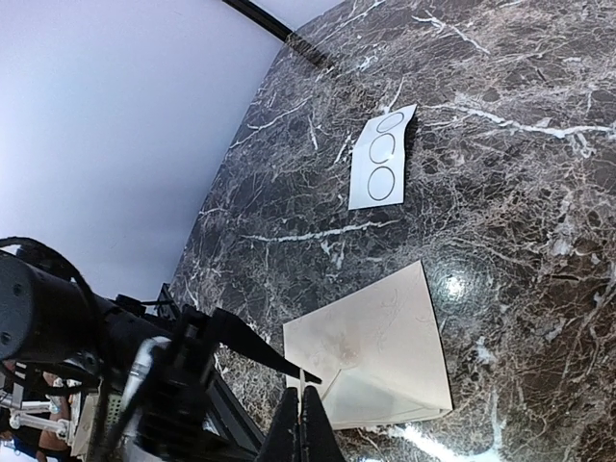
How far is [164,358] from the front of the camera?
178 mm

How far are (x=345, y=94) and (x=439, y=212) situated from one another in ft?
0.819

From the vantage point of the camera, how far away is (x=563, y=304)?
143mm

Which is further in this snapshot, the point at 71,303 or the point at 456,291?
the point at 456,291

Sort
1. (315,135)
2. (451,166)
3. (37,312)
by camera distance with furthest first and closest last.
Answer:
(315,135) > (451,166) > (37,312)

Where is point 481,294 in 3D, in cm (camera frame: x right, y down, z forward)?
(11.8, 4.0, 18.8)

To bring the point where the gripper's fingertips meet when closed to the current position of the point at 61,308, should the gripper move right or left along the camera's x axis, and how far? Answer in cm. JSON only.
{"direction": "left", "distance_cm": 13.9}

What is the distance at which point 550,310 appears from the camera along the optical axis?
14.8 cm

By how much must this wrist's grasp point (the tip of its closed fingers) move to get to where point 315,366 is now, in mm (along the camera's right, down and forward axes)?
(14, 67, 182)

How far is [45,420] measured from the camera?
2.852ft

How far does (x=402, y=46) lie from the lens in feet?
1.160

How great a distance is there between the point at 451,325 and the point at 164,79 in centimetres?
74.6

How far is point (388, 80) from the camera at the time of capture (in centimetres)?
35.1

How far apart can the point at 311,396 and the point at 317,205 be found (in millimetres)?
295

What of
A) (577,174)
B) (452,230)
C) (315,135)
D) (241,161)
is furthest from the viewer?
(241,161)

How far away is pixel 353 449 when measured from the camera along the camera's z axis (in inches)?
8.26

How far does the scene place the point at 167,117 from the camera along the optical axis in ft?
2.230

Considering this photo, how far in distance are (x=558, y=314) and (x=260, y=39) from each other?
2.862 ft

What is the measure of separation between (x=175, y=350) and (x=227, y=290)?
284 millimetres

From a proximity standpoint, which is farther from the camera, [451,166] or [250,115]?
[250,115]

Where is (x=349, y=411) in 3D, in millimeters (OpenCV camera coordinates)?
(40, 140, 229)

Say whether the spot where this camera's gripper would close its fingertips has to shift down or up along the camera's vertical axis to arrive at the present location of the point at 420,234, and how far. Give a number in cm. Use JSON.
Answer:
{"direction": "up", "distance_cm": 5.0}

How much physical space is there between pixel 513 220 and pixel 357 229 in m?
0.146

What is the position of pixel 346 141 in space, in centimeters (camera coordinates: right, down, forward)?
(5.5, -10.3, 36.9)

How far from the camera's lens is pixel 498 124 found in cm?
21.8

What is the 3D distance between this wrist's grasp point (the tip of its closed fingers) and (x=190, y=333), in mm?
121

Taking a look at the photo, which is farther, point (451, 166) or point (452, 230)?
point (451, 166)
